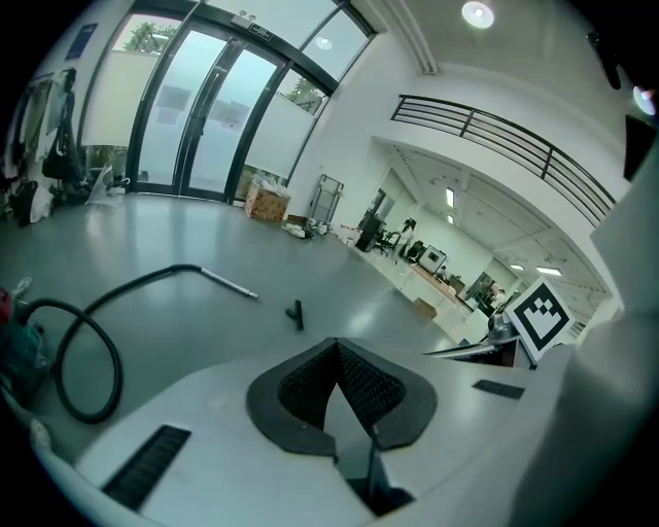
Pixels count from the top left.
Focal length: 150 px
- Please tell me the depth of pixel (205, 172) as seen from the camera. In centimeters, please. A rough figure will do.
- Close to 167 cm.
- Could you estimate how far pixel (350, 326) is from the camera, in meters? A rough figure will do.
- Its depth is about 1.32 m.
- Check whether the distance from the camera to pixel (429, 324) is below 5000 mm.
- Yes
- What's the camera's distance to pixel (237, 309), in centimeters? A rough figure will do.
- About 92 cm from the camera.
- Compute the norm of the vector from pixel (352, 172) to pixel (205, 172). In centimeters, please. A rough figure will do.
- About 275 cm.
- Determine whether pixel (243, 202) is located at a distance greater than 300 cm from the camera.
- No
